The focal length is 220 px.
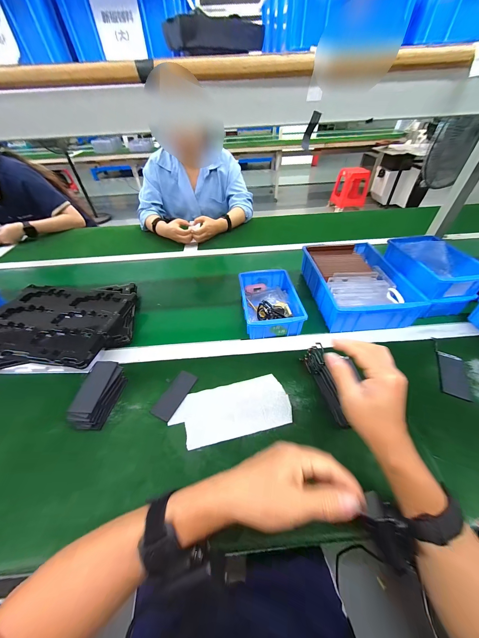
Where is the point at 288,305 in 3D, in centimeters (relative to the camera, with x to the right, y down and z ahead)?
(12.8, -3.4, 58.1)

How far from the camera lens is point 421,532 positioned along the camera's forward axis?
9.10 inches

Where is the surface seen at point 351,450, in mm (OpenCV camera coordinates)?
(178, 209, 355)

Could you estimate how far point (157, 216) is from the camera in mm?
950

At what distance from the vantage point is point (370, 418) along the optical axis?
24.7 centimetres

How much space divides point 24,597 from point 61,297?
1.932ft

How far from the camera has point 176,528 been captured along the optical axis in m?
0.204

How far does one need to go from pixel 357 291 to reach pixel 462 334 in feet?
0.843

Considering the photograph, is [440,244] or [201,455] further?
[440,244]

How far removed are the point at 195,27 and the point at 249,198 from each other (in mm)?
826

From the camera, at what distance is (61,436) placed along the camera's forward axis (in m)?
0.406

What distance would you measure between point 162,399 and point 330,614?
18.68 inches

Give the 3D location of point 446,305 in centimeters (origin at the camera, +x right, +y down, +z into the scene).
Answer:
(50.0, -3.2, 54.1)

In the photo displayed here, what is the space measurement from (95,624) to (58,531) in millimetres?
155

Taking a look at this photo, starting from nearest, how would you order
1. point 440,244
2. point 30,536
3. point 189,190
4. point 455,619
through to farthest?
point 455,619, point 30,536, point 440,244, point 189,190

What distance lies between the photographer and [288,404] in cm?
41.0

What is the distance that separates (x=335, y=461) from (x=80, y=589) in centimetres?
25.3

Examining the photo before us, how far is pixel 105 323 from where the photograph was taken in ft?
1.714

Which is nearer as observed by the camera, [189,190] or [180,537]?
[180,537]

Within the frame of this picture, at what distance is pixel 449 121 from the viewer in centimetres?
100.3

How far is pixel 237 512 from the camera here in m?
0.196

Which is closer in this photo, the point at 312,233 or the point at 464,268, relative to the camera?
the point at 464,268

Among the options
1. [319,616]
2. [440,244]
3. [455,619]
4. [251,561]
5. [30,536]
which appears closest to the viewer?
[455,619]
